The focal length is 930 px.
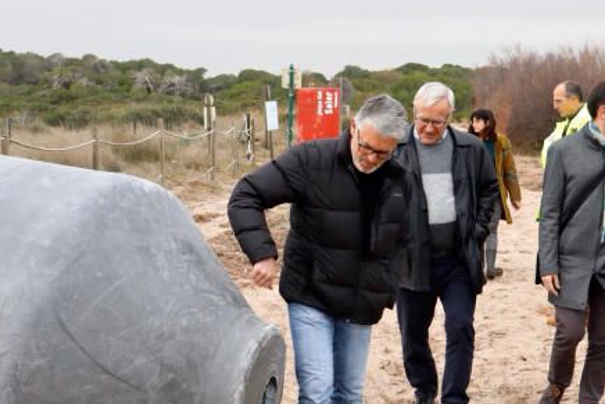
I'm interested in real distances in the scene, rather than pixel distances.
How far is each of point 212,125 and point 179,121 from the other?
14588 mm

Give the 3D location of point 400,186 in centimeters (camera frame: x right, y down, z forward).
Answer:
(40, -6, 373)

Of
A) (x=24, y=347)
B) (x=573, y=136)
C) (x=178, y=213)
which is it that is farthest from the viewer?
(x=573, y=136)

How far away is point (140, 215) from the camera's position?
10.7ft

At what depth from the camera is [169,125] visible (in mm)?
29825

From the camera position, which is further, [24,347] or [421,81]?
[421,81]

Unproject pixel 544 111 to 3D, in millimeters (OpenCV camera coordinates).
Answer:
(6462, -2418, 24269)

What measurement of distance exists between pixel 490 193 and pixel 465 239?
301mm

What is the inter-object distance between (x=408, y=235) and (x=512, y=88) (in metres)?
22.7

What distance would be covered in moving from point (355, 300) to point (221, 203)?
10.5 metres

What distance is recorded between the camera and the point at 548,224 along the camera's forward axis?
446 centimetres

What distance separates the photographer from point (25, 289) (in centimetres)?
286

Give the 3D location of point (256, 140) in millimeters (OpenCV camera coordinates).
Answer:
(-1168, -1569, 24268)

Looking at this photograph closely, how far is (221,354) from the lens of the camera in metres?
3.24

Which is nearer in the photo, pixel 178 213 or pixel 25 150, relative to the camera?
pixel 178 213

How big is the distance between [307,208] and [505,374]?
2.70m

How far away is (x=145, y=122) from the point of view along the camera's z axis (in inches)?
1155

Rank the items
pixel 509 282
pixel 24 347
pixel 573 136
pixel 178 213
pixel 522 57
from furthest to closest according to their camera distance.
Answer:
pixel 522 57 → pixel 509 282 → pixel 573 136 → pixel 178 213 → pixel 24 347

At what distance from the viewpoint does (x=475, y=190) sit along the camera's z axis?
455 cm

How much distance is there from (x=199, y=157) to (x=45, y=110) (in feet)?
57.2

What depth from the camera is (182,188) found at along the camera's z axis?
597 inches

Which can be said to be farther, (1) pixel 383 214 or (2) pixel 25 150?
(2) pixel 25 150

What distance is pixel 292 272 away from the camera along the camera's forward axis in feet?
12.0
